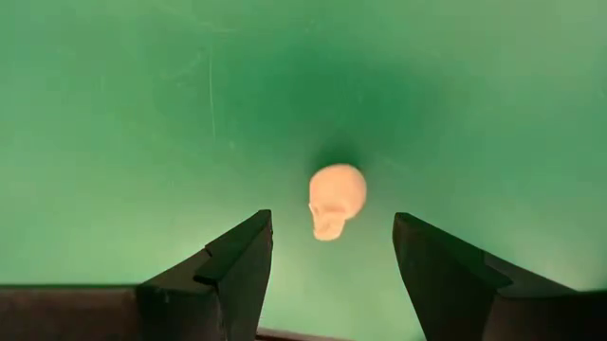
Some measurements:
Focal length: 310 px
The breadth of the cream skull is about 2.2 cm.
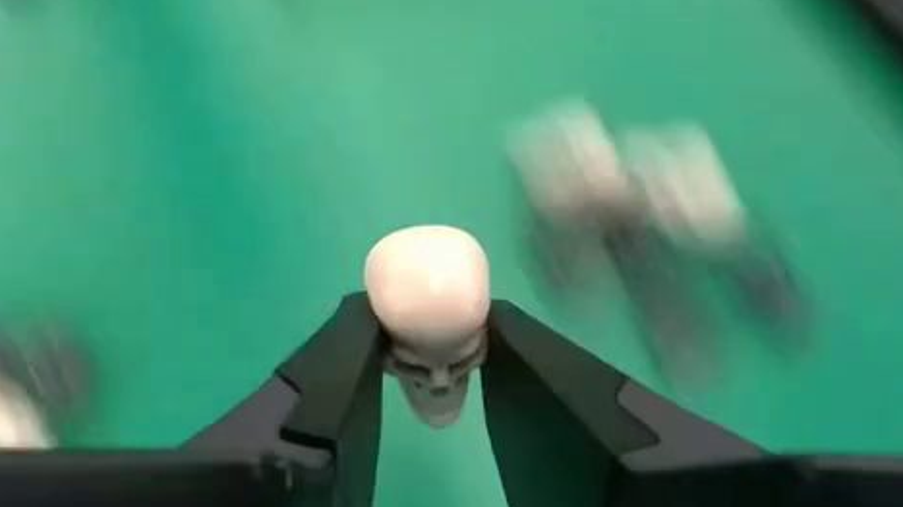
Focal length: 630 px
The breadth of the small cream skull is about 1.5 cm.
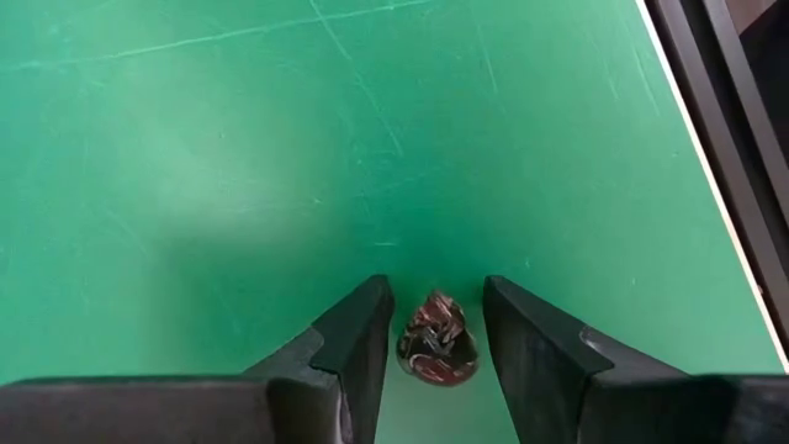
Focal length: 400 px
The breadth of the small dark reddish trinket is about 1.9 cm.
